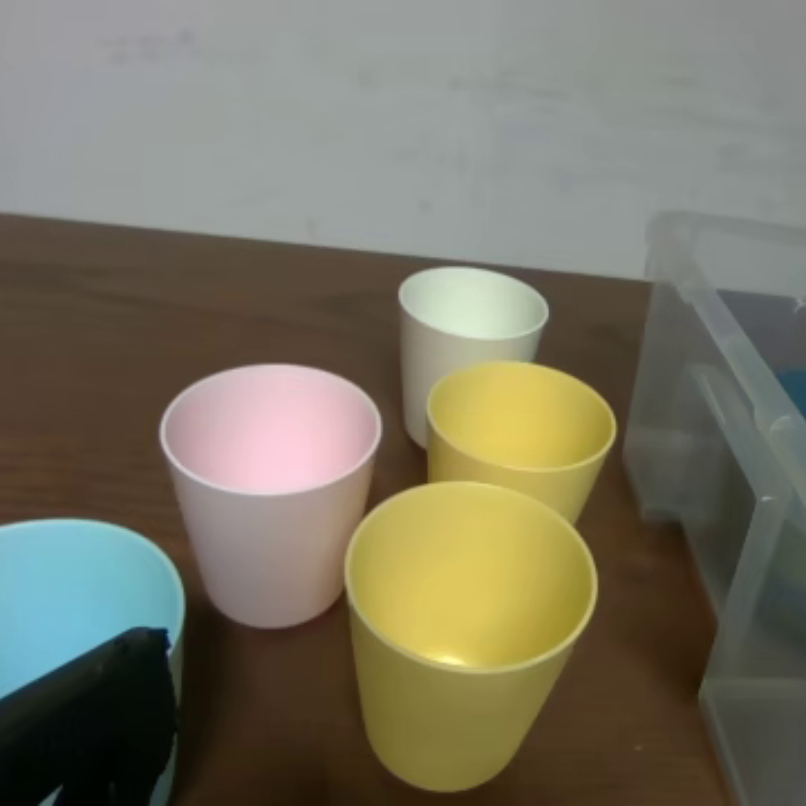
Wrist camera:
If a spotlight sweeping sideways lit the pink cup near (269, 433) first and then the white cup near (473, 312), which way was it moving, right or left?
right

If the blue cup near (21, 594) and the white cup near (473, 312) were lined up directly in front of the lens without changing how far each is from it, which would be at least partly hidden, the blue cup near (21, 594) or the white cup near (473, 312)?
the white cup

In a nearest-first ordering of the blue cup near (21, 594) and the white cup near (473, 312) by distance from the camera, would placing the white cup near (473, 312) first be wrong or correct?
wrong

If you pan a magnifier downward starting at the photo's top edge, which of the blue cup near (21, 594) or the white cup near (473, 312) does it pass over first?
the white cup

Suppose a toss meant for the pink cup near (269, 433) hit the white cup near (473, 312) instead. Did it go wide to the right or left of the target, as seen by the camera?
right

